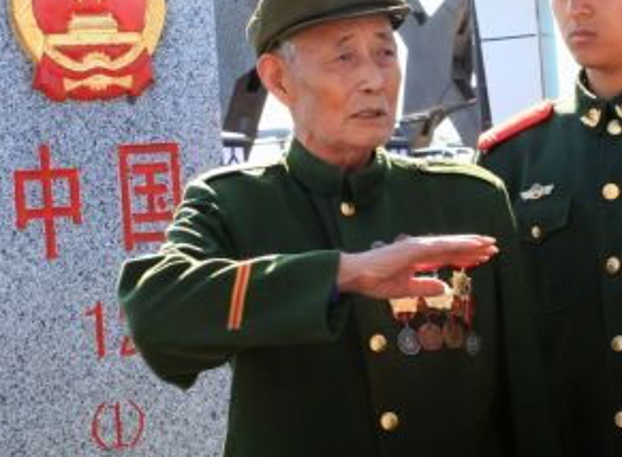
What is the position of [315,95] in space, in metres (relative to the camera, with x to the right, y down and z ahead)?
(0.01, -0.24, 2.84)

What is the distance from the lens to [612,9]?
3.30m

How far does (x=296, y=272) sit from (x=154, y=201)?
8.55ft

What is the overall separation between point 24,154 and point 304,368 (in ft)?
7.61

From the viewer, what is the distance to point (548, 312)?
3287mm

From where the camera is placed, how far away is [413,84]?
13.0 metres

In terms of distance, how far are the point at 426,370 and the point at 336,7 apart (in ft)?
2.13

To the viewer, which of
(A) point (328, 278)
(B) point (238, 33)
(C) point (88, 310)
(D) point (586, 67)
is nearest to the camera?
(A) point (328, 278)

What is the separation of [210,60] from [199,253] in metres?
2.53

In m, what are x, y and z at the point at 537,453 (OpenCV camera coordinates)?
(0.39, 0.39, 2.78)

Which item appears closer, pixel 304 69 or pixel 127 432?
pixel 304 69

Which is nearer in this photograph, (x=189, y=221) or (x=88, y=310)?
(x=189, y=221)

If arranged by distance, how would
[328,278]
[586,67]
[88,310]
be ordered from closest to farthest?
1. [328,278]
2. [586,67]
3. [88,310]

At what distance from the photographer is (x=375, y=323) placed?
2.76 m

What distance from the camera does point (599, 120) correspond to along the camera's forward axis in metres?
3.34

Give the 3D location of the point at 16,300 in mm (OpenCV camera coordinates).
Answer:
(-883, 214, 4804)

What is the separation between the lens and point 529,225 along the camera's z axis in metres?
3.32

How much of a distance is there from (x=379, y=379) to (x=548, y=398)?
321mm

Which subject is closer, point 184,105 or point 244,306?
point 244,306

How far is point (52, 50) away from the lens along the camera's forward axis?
4864mm

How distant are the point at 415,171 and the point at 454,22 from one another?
9812mm

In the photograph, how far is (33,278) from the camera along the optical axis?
15.8 ft

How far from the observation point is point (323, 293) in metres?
2.43
